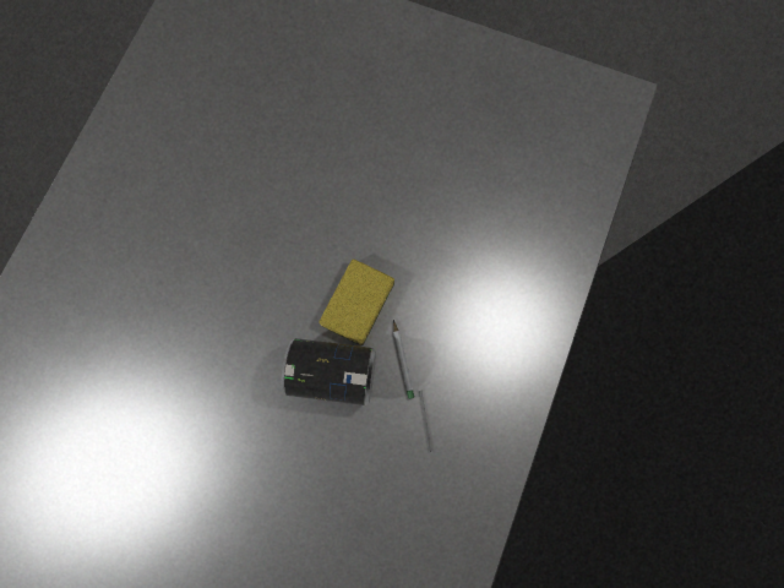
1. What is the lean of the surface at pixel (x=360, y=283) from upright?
90°
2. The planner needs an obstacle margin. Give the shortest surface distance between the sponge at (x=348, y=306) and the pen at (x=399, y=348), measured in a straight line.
2.1 cm
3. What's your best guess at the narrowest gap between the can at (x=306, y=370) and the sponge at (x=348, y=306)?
0.6 cm
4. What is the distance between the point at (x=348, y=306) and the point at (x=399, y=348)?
9.0 cm
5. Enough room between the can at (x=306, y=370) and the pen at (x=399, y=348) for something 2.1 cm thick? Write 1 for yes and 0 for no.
1
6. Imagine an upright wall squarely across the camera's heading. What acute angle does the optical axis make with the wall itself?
12°
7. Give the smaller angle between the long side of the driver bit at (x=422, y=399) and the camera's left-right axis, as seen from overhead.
81°
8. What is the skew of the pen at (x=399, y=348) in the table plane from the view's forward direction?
10°
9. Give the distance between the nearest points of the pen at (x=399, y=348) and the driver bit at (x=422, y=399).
0.7 cm
